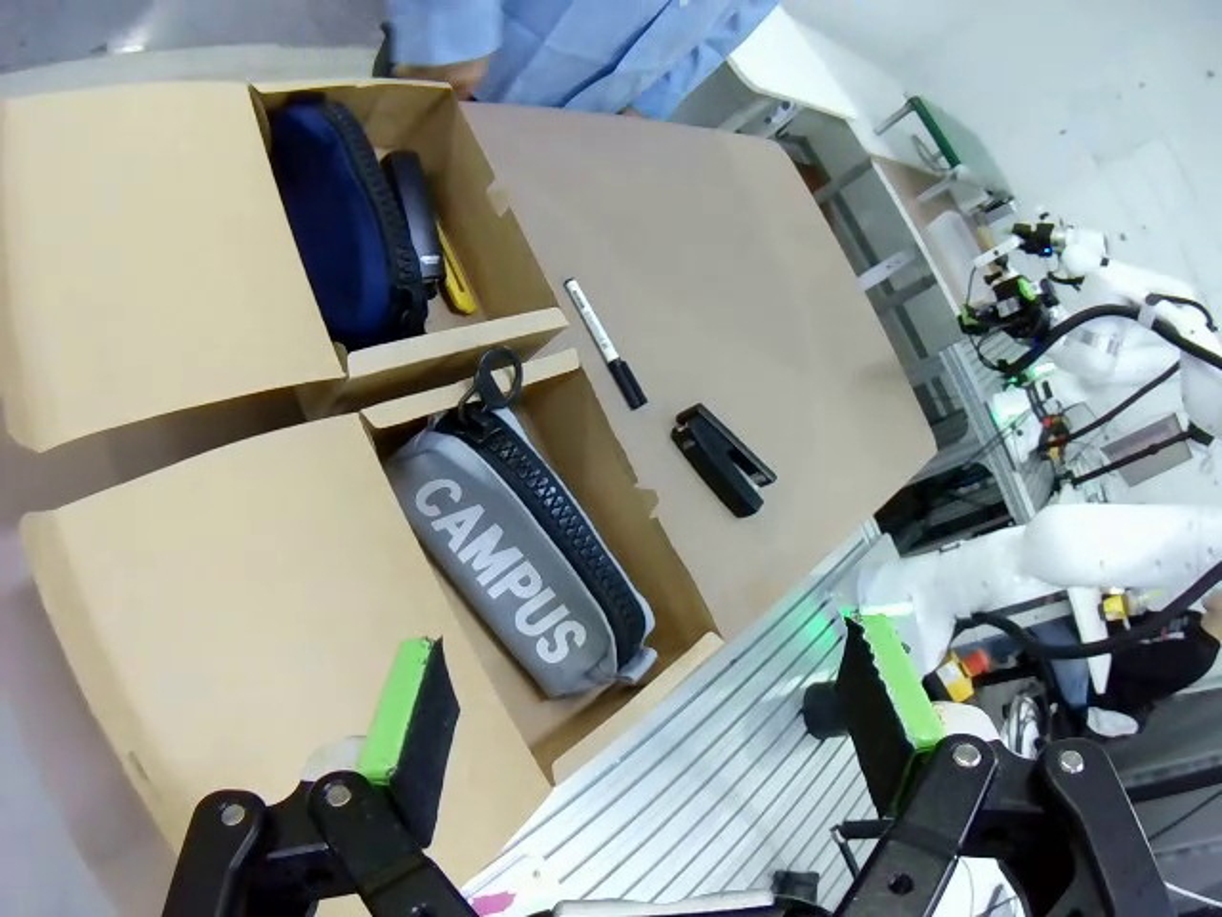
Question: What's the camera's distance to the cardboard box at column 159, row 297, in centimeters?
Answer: 30.5 centimeters.

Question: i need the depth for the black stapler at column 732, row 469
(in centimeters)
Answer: 66.0 centimeters.

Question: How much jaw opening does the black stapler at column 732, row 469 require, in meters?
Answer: 0.052 meters.

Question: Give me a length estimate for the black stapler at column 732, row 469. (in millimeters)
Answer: 120 millimeters.

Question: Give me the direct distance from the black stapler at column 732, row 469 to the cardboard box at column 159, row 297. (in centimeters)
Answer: 51.1 centimeters.

